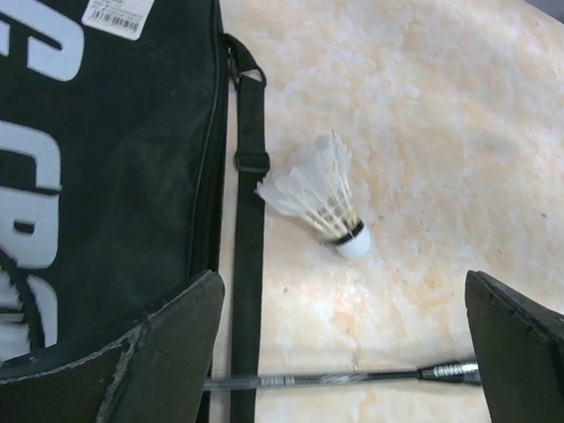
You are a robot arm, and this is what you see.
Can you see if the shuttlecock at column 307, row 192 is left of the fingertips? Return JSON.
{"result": true}
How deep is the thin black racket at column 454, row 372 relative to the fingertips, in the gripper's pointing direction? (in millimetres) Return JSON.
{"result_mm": 32}
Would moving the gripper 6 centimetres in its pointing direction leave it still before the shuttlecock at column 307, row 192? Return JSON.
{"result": true}
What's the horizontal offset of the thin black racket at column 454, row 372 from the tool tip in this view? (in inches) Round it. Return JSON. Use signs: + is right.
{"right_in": 3}
